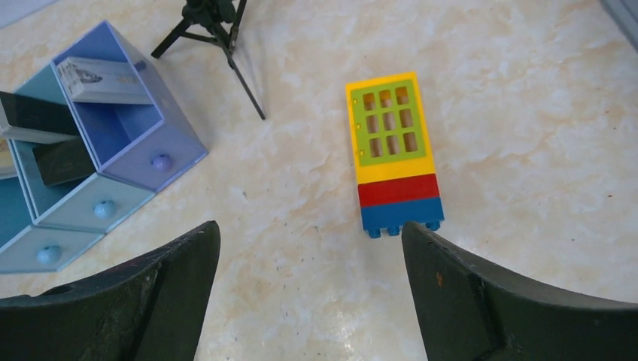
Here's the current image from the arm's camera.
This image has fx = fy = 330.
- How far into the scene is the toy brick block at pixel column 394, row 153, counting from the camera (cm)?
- 27.6 cm.
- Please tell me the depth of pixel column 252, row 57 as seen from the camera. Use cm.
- 37.7 cm.
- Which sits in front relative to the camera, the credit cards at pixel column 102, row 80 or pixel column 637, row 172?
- Pixel column 637, row 172.
